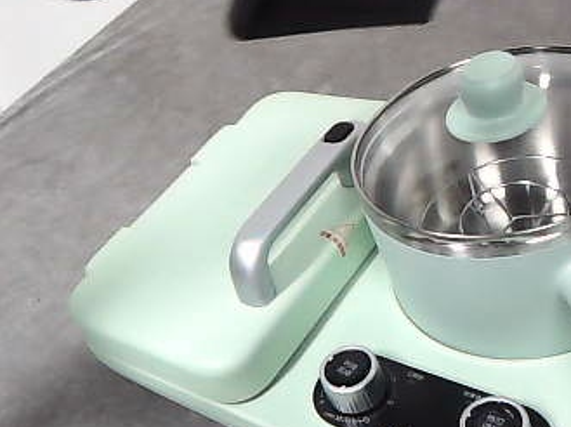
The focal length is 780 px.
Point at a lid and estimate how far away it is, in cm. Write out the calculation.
Position in the image: (516, 150)
Edges: (487, 52), (538, 245)
Size in pixels = √((538 − 487)² + (245 − 52)²) = 200 px
Physical size ≈ 9.5 cm
Distance from the camera = focal length × physical size / size in pixels = 780 × 9.5 / 200 = 37.0 cm
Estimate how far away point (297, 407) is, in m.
0.439
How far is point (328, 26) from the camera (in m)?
0.353
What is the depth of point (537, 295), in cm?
37.2
